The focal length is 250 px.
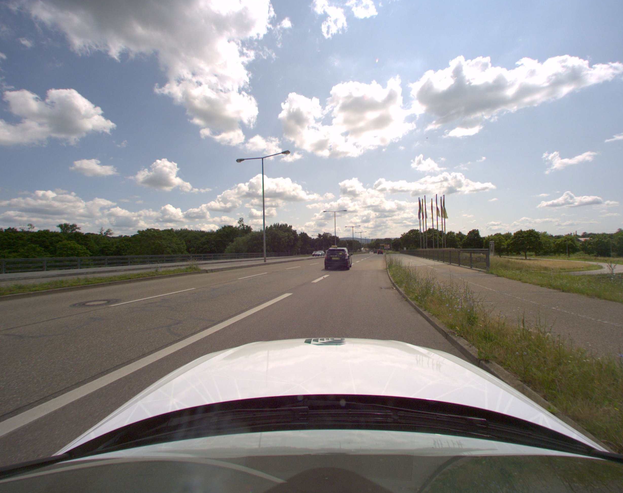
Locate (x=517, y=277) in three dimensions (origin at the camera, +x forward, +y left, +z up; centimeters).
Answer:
(891, -771, -112)

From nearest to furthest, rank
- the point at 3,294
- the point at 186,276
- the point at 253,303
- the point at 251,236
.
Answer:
1. the point at 253,303
2. the point at 3,294
3. the point at 186,276
4. the point at 251,236

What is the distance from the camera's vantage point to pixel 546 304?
536 centimetres

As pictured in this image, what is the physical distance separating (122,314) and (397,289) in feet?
26.2

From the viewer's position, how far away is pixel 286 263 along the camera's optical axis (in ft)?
81.7

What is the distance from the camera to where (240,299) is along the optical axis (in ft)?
24.4

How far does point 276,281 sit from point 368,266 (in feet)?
34.4

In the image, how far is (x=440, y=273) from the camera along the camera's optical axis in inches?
468

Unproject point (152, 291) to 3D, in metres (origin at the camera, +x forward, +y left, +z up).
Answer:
(8.97, 5.61, -1.56)

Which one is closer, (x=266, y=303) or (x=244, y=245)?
(x=266, y=303)

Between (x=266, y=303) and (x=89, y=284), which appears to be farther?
(x=89, y=284)

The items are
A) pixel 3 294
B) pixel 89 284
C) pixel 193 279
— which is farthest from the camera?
pixel 193 279

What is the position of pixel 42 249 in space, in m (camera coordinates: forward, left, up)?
(70.46, 73.20, -0.81)

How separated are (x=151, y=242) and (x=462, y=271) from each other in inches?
3539

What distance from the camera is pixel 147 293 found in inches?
334

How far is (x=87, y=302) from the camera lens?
7277mm

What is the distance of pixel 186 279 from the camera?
12.0 meters

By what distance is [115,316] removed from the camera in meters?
5.67

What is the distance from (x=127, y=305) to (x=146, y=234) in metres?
83.8

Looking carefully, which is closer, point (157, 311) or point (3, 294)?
point (157, 311)

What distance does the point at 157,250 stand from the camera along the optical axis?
7913cm

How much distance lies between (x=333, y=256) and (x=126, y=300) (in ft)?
37.0

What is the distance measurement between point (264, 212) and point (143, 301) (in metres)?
17.5
